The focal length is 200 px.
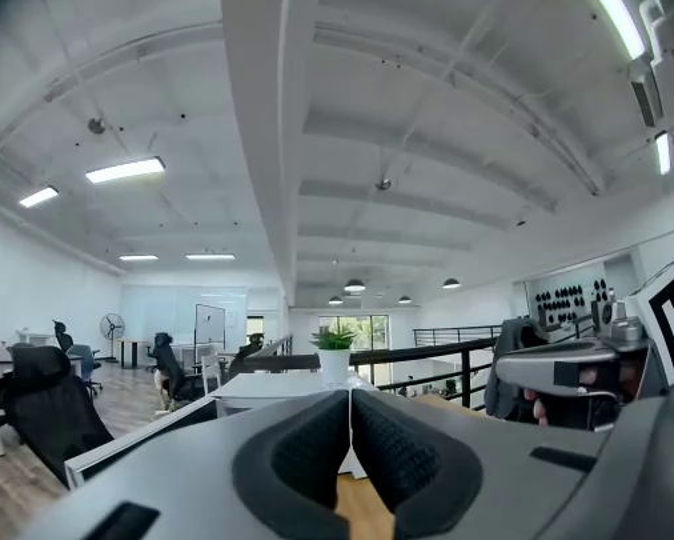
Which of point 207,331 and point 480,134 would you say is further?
point 207,331

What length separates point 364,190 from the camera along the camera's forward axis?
13.696 feet

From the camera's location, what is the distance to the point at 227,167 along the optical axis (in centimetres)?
325.3

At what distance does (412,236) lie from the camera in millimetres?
5842

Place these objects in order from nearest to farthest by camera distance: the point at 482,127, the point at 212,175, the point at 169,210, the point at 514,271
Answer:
the point at 482,127 < the point at 212,175 < the point at 169,210 < the point at 514,271

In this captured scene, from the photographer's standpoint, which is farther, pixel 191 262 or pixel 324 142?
pixel 191 262

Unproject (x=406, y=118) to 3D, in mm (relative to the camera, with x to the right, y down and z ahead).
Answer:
(948, -2181, 2443)

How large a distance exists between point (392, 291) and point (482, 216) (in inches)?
161.28

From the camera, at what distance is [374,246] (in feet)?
20.122

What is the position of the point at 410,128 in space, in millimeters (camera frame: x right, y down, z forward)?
(1039, -2091, 2557)

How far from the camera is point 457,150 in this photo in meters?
2.860

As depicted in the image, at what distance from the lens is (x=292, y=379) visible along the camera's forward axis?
0.623 metres

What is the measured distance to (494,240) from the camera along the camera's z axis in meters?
5.749

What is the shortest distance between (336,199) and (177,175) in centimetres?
323.8

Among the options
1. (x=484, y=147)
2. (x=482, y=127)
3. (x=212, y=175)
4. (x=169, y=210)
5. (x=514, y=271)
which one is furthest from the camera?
(x=514, y=271)

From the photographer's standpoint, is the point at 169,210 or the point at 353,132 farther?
the point at 169,210

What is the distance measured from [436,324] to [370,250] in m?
3.567

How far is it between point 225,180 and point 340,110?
8.277ft

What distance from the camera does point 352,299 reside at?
24.554 ft

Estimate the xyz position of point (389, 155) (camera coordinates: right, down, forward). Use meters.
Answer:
(0.860, -1.957, 3.149)

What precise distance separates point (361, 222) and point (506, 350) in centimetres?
451.2

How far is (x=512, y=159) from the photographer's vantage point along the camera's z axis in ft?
9.040

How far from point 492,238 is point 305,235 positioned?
6.125 meters
